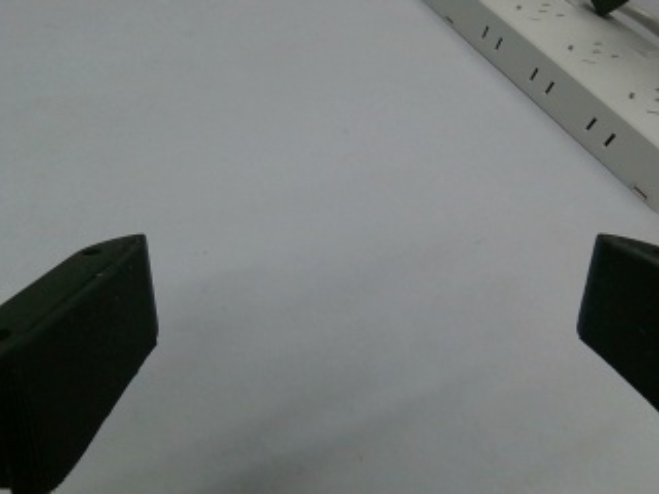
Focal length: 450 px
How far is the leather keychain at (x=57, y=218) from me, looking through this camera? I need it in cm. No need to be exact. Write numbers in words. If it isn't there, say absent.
absent

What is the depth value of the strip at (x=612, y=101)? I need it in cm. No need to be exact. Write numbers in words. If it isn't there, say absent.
twenty-two centimetres

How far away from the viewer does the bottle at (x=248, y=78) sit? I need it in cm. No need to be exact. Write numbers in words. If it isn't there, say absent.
absent

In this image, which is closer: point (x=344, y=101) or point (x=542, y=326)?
point (x=542, y=326)

